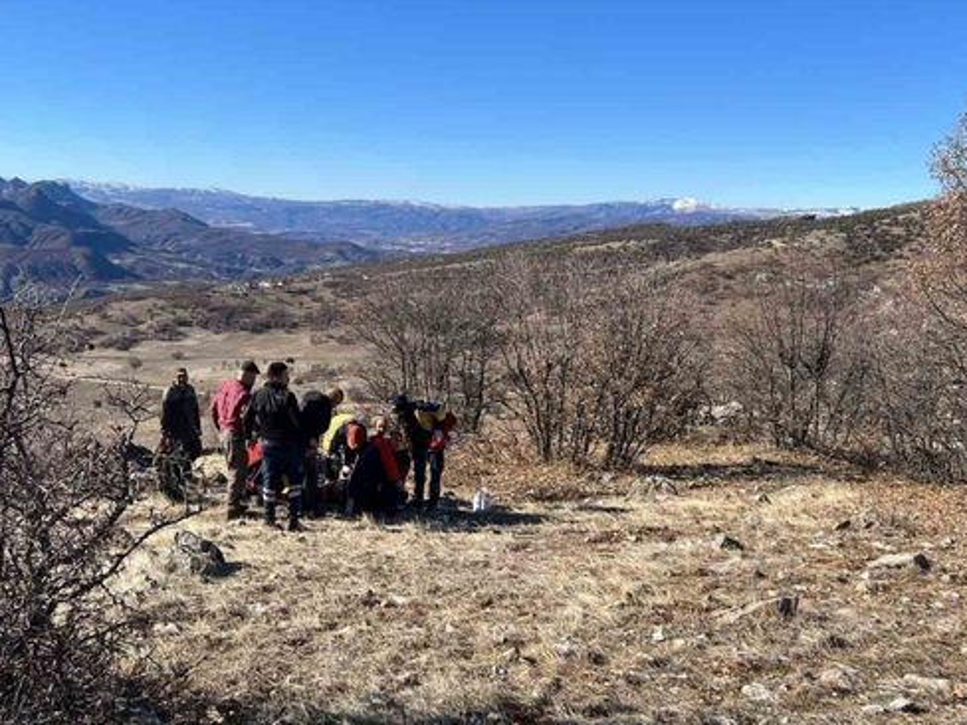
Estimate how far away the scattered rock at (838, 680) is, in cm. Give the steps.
Edges: (818, 675), (859, 684)
True size ≈ 24.6 cm
Size in pixels = √((859 - 818)² + (684 - 675)²) = 42 px
Focal length ≈ 940 px
Distance from the camera = focal length · true size / size in pixels = 940 · 24.6 / 42 = 550.6 cm
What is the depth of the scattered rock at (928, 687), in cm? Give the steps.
Edges: (902, 681), (955, 690)
True size ≈ 31.2 cm
Size in pixels = √((955 - 902)² + (690 - 681)²) = 54 px
Distance from the camera = focal length · true size / size in pixels = 940 · 31.2 / 54 = 543.1 cm
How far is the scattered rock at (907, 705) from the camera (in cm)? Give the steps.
Edges: (885, 704), (925, 708)
True size ≈ 22.2 cm
Size in pixels = √((925 - 885)² + (708 - 704)²) = 40 px
Distance from the camera = focal length · true size / size in pixels = 940 · 22.2 / 40 = 521.7 cm
